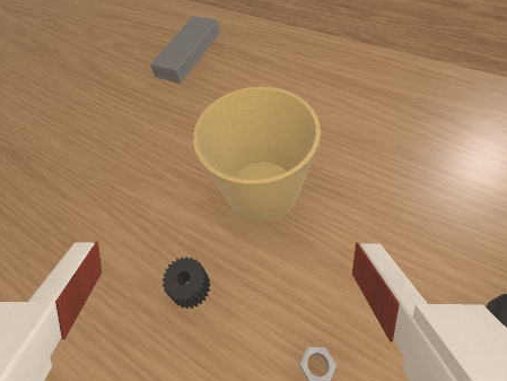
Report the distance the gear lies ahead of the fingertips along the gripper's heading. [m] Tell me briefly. 0.097 m more.
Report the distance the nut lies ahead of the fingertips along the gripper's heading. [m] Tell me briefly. 0.047 m more.
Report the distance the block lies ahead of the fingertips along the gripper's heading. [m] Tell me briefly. 0.311 m more.
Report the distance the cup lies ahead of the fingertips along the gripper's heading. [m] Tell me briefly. 0.176 m more.
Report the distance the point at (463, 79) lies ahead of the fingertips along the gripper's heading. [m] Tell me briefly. 0.236 m more.
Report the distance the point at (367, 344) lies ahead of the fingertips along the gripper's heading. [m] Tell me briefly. 0.059 m more.
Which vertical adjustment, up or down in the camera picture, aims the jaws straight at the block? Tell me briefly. Up in the wrist-cam view.
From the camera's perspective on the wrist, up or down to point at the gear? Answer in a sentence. Shift down.
